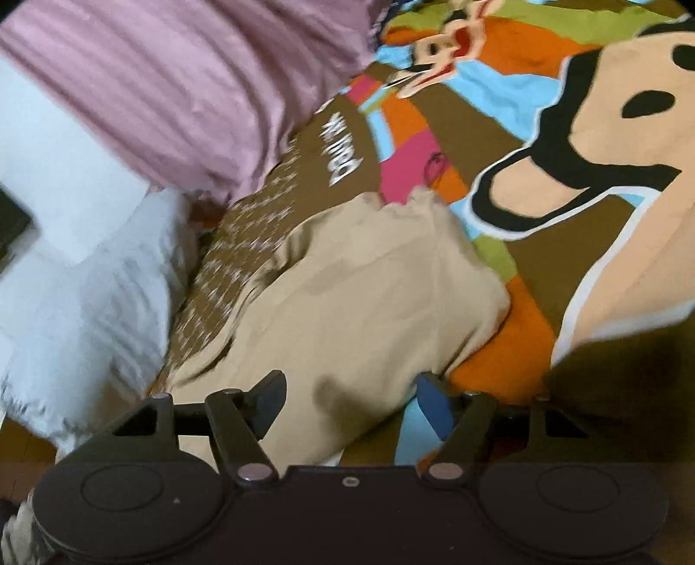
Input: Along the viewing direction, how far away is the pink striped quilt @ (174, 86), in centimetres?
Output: 92.8 cm
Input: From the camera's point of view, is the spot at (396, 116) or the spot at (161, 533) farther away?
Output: the spot at (396, 116)
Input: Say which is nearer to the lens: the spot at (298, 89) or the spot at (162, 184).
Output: the spot at (298, 89)
